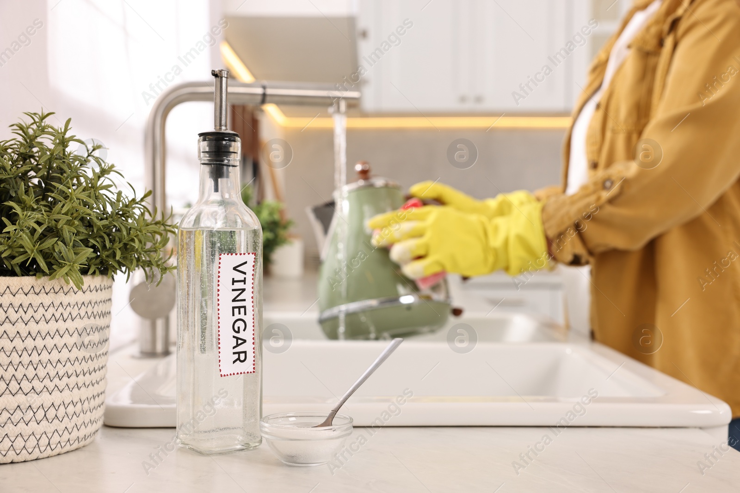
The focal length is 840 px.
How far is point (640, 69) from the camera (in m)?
1.120
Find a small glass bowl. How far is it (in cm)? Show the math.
Pixel: (305, 437)
Edge pixels: (262, 436), (351, 434)
Size in pixels = √((351 - 262)² + (436 - 434)²) = 89 px
Physical size ≈ 6.3 cm
Distance = focal length · physical size / size in pixels = 840 · 6.3 / 89 = 59.5 cm
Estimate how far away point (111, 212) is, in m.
0.620
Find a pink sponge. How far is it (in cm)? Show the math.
Pixel: (431, 277)
Edge pixels: (410, 198), (431, 286)
Size in pixels = √((431 - 410)² + (286 - 198)²) = 90 px
Physical size ≈ 11.0 cm
Distance = focal length · physical size / size in pixels = 840 · 11.0 / 90 = 102.7 cm
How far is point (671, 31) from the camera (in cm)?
108.9
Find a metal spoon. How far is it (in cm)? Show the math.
Pixel: (362, 380)
Edge pixels: (319, 427), (399, 337)
Size in pixels = √((399 - 319)² + (427 - 337)²) = 120 px
Physical size ≈ 9.2 cm
Distance = focal length · physical size / size in pixels = 840 · 9.2 / 120 = 64.4 cm
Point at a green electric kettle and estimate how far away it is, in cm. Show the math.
Pixel: (372, 272)
Edge pixels: (355, 166), (388, 336)
Size in pixels = √((388 - 355)² + (336 - 166)²) = 173 px
Physical size ≈ 21.1 cm
Distance = focal length · physical size / size in pixels = 840 · 21.1 / 173 = 102.5 cm
